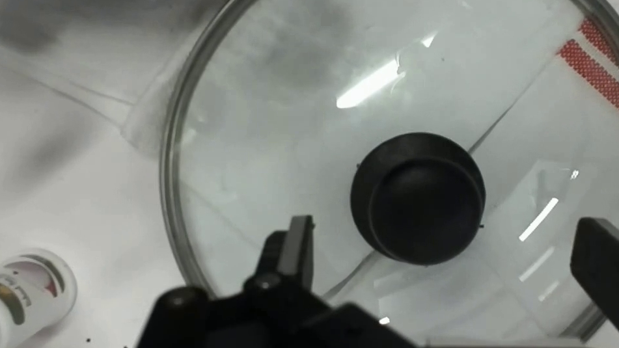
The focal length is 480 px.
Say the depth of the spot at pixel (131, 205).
26.5 cm.

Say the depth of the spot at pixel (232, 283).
26.3 cm.

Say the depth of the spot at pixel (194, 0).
24.1 cm.

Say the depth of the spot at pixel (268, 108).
24.4 cm.

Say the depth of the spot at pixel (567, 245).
24.0 cm.

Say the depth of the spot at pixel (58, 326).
28.4 cm.

